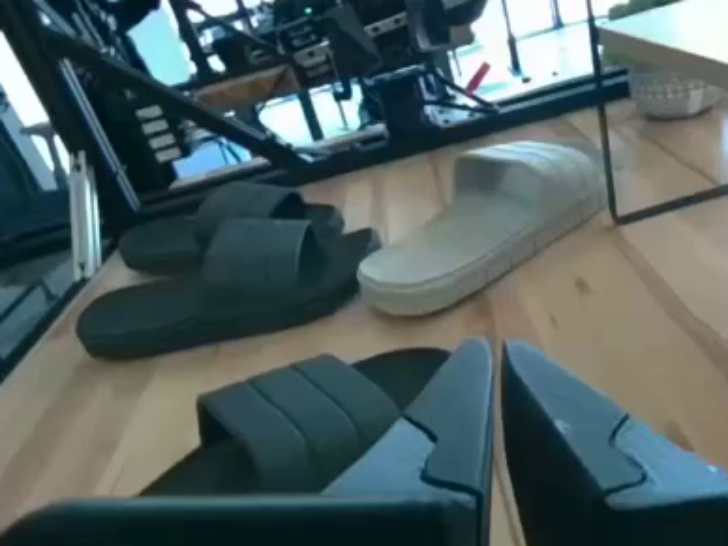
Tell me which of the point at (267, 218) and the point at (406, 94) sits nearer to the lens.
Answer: point at (267, 218)
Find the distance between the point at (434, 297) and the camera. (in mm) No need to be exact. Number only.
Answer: 409
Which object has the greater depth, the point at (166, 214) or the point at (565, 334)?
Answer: point at (166, 214)
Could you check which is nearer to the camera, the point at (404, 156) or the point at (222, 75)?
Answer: point at (404, 156)
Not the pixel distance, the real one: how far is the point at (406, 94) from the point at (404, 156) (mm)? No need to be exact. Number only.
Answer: 74
